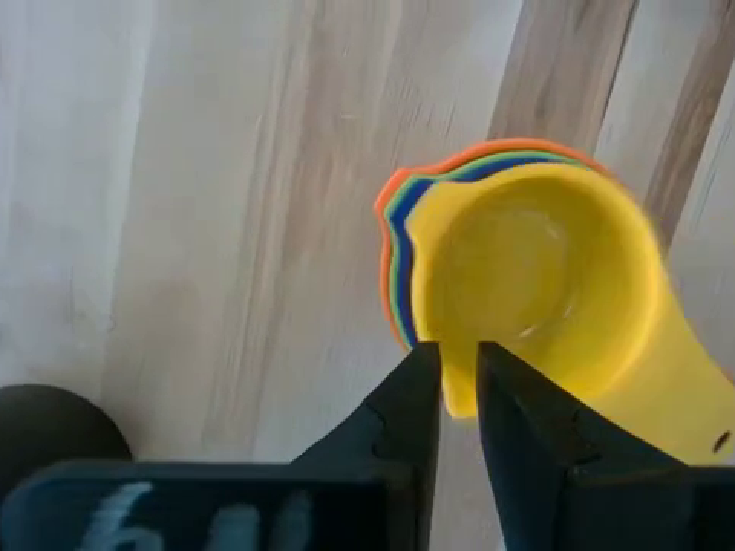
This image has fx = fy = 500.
The gripper must shift which way to line up with the small yellow plastic measuring cup, left or right?
right
What is the remaining forward travel for the fingers to reach the small yellow plastic measuring cup?
68 mm
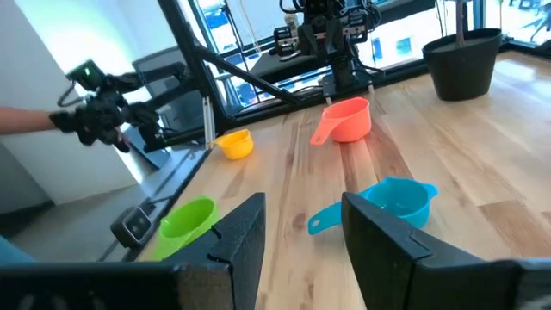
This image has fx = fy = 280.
The gripper must shift which way to line up with the green cup @ x=190, y=220, left or right?
left
What is the remaining forward travel for the fingers to reach the orange cup @ x=345, y=123?
371 mm
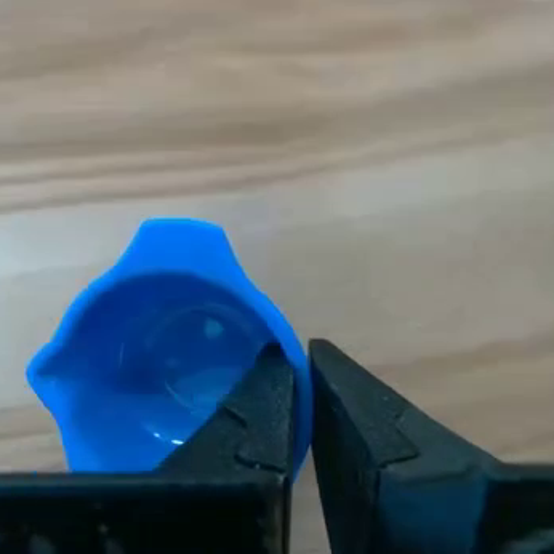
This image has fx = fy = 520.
The gripper must shift which way to line up with the blue cup, left or right?
left
What is the remaining forward travel for the fingers to reach the blue cup?
12 mm
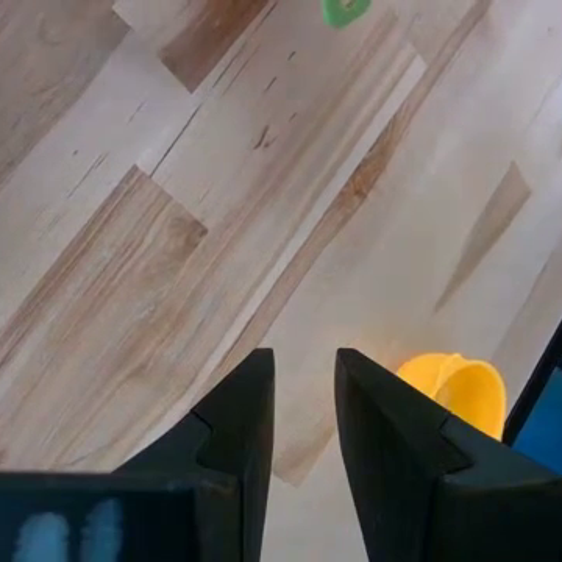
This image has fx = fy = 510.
The gripper must shift which way to line up with the small yellow plastic measuring cup @ x=459, y=381, left or right?
right
What is the remaining forward travel for the fingers to reach the small yellow plastic measuring cup @ x=459, y=381?
158 mm
